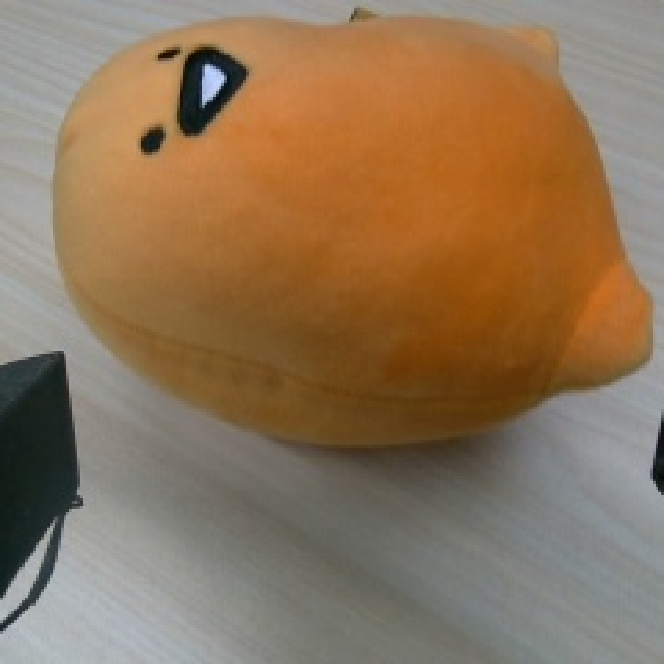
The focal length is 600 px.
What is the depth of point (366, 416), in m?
0.14
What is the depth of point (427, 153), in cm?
11.4
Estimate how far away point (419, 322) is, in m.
0.12
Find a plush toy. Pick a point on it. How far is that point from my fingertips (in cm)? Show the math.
Where the fingertips would meet: at (359, 366), depth: about 11.2 cm
Plush toy: at (347, 219), depth: about 11.4 cm
Ahead = object depth - fingertip depth = 11.4 - 11.2 = 0.2 cm
Right of the fingertips: about -0.2 cm
Down from the fingertips: about -2.8 cm
Total distance = sqrt(ahead^2 + right^2 + down^2) = sqrt(0.2^2 + (-0.2)^2 + (-2.8)^2) = 2.8 cm
